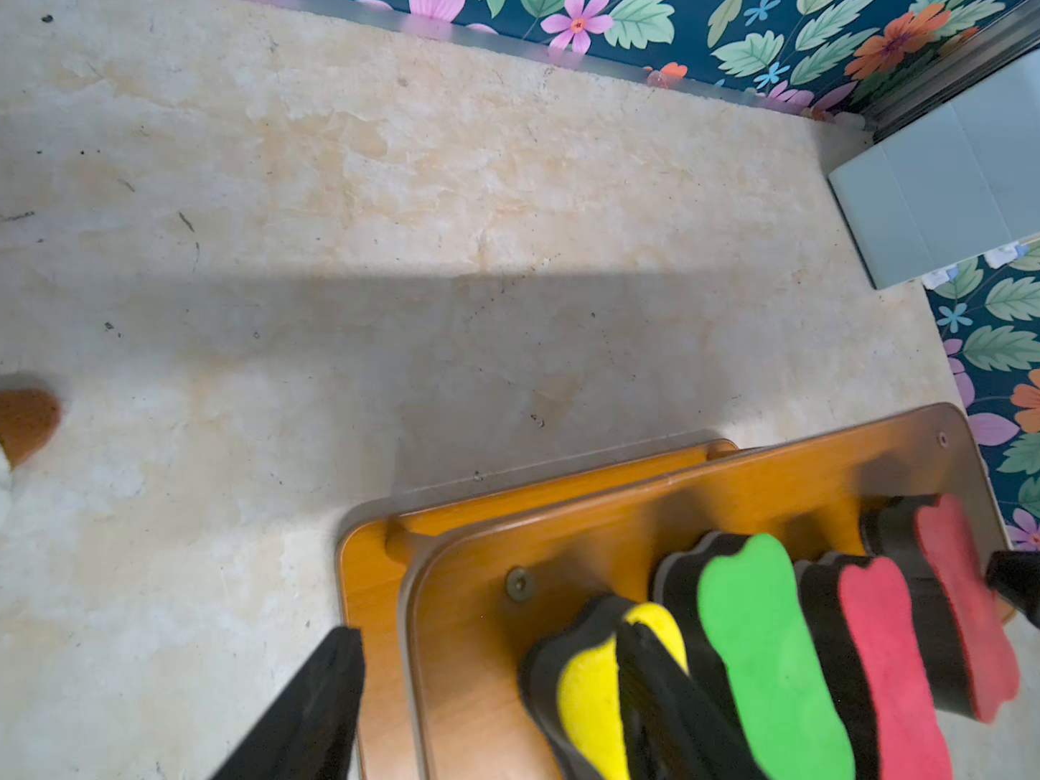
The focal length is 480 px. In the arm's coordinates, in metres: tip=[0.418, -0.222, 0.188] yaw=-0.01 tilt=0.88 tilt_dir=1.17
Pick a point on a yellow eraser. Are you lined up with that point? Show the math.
Yellow eraser: at (583, 696)
Where the gripper would land if lowered straight down: (452, 627)
Error right in the image ≈ 0.025 m
Error up in the image ≈ -0.013 m
Image right, in the arm's axes = (cos(yaw), sin(yaw)) = (cos(-0.01), sin(-0.01)) = (1.000, -0.010)
Image up, in the arm's axes = (-sin(yaw), cos(yaw)) = (0.010, 1.000)
Move = error right · image right + error up · image up = 0.025 · (1.000, -0.010) + (-0.013) · (0.010, 1.000) = (0.025, -0.013) m
New position = tip + move = (0.418, -0.222) + (0.025, -0.013) = (0.443, -0.235) m
Length of the move = √(0.025² + (-0.013)²) = 0.028 m
Lined up (within 0.02 m)? 0.028 ≥ 0.02, so no
